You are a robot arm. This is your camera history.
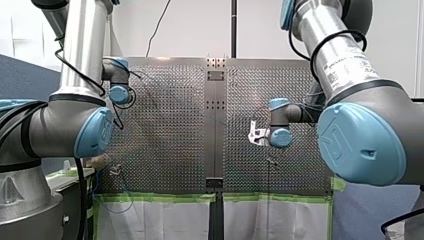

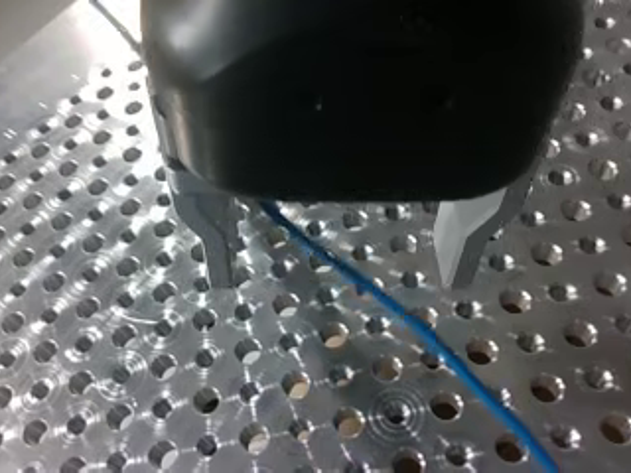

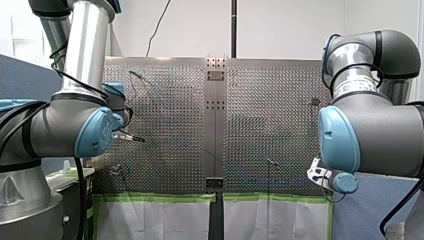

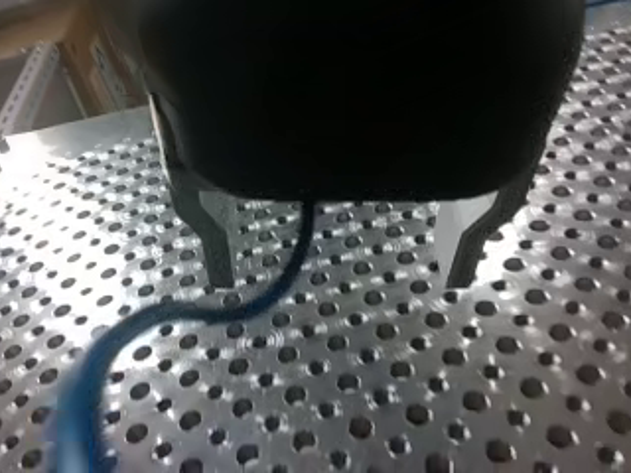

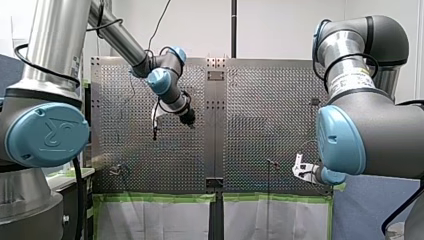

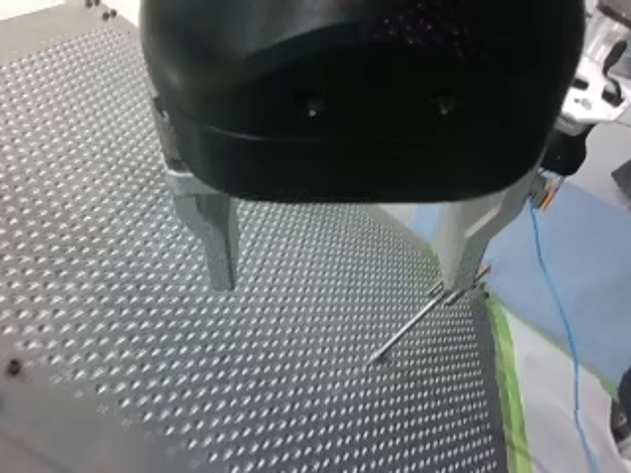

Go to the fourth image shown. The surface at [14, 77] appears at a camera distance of 55.4 inches.
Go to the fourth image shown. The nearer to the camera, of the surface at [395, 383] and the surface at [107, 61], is the surface at [395, 383].
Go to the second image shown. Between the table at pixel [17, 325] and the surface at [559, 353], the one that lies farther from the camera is the table at pixel [17, 325].
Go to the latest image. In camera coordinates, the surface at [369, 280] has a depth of 32.4 inches.
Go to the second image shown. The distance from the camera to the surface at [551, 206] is 8.0 inches.
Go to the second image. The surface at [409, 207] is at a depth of 8.3 inches.
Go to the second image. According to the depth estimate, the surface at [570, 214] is 7.9 inches from the camera.
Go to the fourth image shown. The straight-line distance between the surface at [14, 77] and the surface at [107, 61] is 15.4 inches.
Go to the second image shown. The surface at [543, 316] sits 7.2 inches from the camera.
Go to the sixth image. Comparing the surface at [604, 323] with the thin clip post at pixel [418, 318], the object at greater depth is the surface at [604, 323].
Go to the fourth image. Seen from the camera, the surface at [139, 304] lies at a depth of 10.7 inches.
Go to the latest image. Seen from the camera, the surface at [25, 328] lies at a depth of 17.1 inches.
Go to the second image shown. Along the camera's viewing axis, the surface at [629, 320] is 7.0 inches out.
